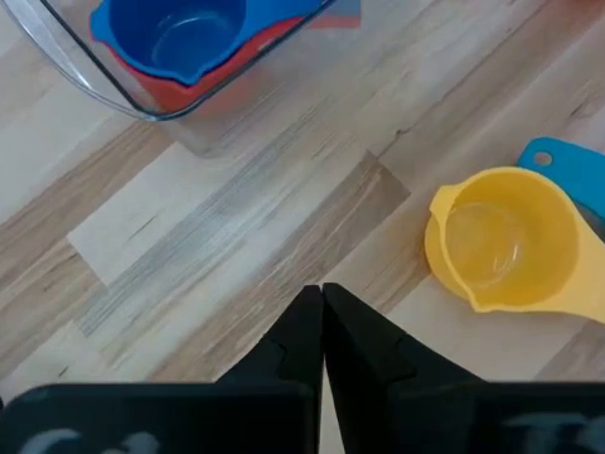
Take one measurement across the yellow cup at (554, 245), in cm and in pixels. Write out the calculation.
Real size ~ 6.3 cm
Endpoints: (541, 310), (565, 194)
Size in pixels = sqrt((565 - 541)**2 + (310 - 194)**2) = 118 px
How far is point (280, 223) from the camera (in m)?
0.263
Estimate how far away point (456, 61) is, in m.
0.277
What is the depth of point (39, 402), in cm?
3.5
